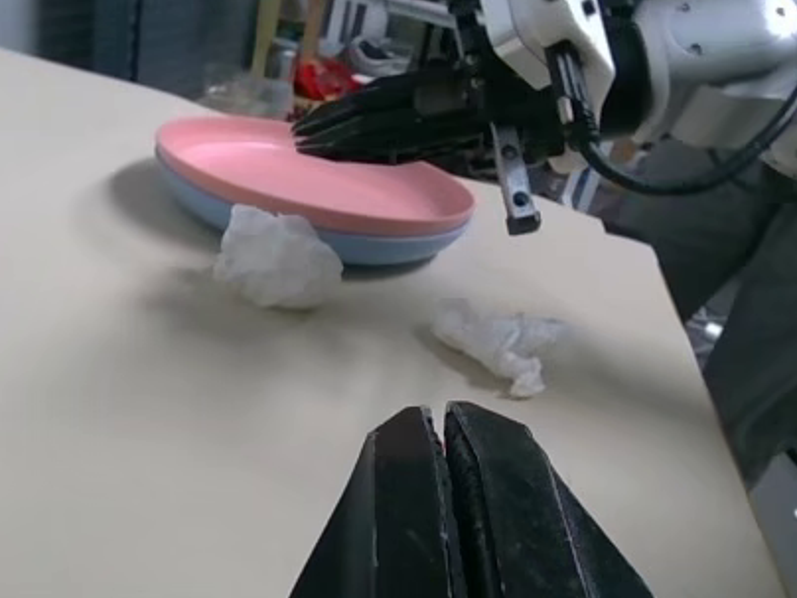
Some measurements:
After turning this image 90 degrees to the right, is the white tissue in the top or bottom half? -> top
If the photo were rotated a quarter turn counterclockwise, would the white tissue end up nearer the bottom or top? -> bottom
